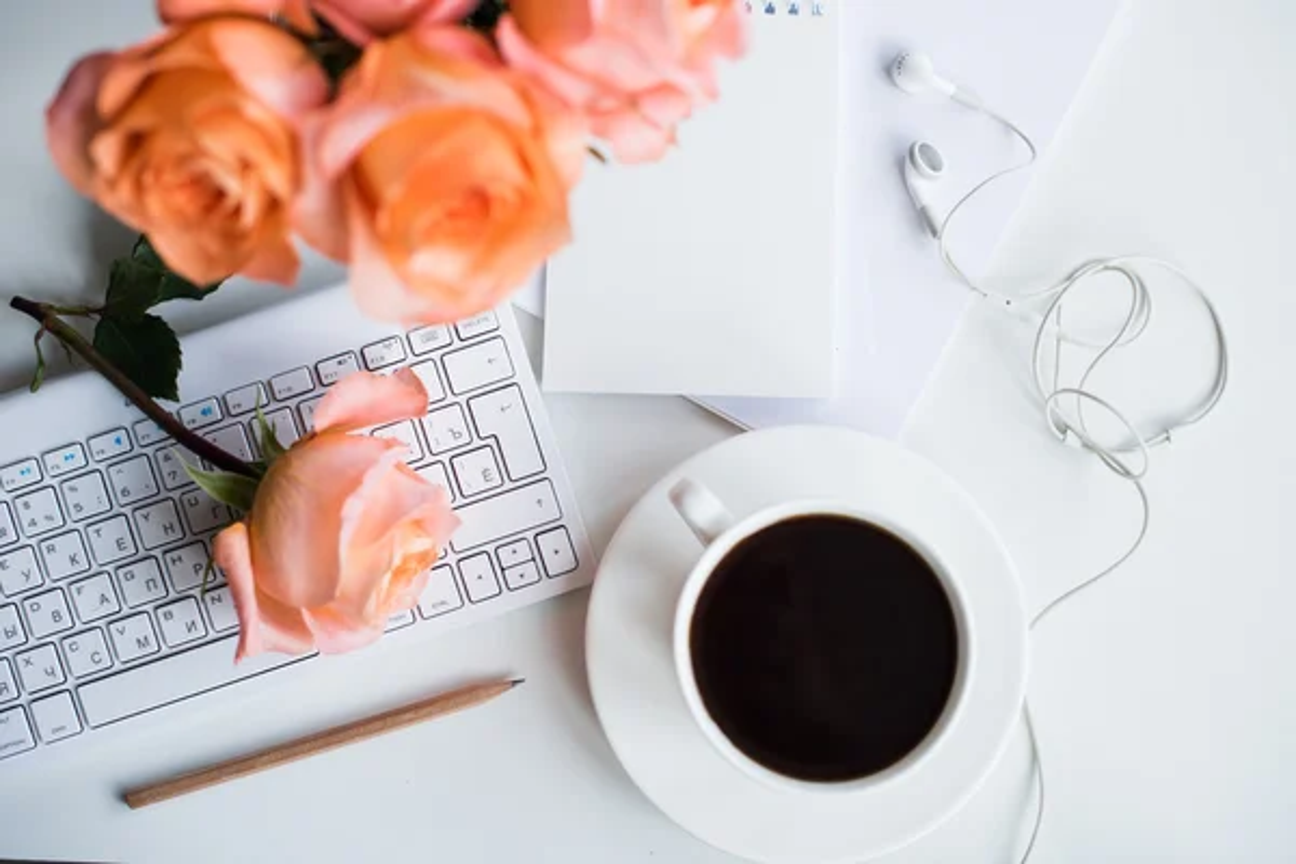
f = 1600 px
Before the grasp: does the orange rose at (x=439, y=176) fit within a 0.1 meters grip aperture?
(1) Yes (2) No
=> (1) Yes
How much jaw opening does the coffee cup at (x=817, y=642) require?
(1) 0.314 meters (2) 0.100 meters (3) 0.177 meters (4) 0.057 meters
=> (2) 0.100 meters
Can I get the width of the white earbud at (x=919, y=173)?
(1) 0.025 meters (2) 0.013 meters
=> (2) 0.013 meters
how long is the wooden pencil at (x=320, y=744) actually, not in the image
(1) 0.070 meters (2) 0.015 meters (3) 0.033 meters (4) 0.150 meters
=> (4) 0.150 meters
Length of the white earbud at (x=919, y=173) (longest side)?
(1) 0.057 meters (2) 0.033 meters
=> (2) 0.033 meters
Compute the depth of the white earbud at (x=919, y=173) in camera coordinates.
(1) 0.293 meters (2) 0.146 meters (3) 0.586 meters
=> (3) 0.586 meters
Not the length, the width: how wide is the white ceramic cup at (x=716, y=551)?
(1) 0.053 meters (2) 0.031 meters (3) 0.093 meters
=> (3) 0.093 meters
